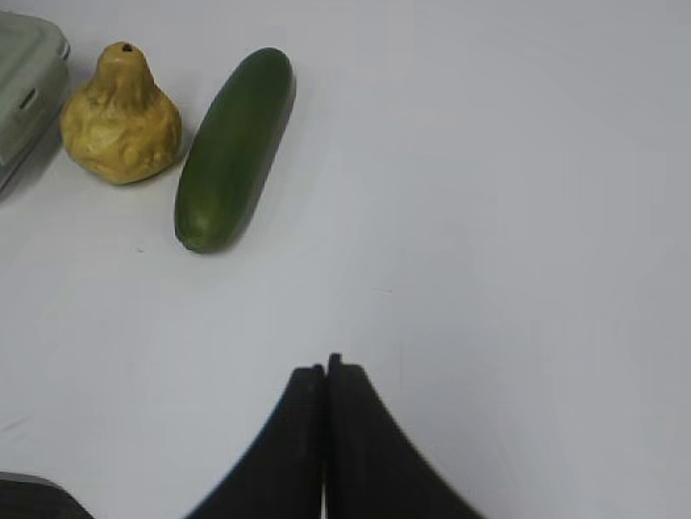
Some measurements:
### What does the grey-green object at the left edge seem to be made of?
Hard plastic

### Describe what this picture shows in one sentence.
A dark gripper points over a pale, mostly empty surface with a cucumber, a yellow-brown pear-shaped object and part of a grey-green case near the top left.

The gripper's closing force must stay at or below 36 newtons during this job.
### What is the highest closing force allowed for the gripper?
36 newtons

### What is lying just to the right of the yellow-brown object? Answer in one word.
Cucumber

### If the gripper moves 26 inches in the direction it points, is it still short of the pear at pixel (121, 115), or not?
Nope.

